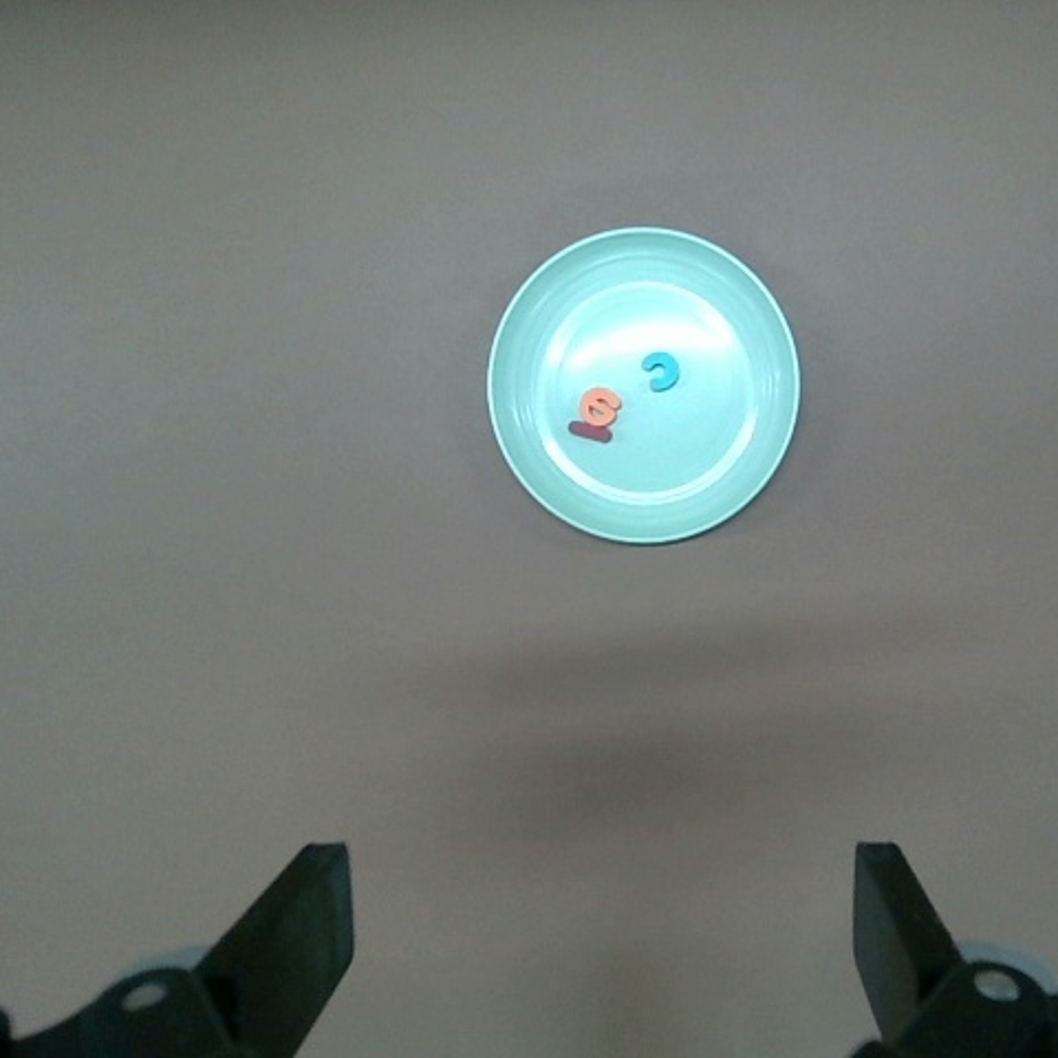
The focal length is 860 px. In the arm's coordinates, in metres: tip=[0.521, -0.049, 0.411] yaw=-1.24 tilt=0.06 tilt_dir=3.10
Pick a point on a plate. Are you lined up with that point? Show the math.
Plate: at (644, 364)
Spot straight below the gripper: (657, 547)
Error right in the picture: about -0.006 m
Error up in the picture: about 0.117 m
Picture right, in the arm's axes = (cos(yaw), sin(yaw)) = (cos(-1.24), sin(-1.24)) = (0.325, -0.946)
Picture up, in the arm's axes = (-sin(yaw), cos(yaw)) = (0.946, 0.325)
Move = error right * picture right + error up * picture up = -0.006 * (0.325, -0.946) + 0.117 * (0.946, 0.325) = (0.109, 0.044) m
New position = tip + move = (0.521, -0.049) + (0.109, 0.044) = (0.630, -0.005) m
Length of the move = sqrt(0.109^2 + 0.044^2) = 0.118 m
Lined up (within 0.02 m)? 0.118 >= 0.02, so no
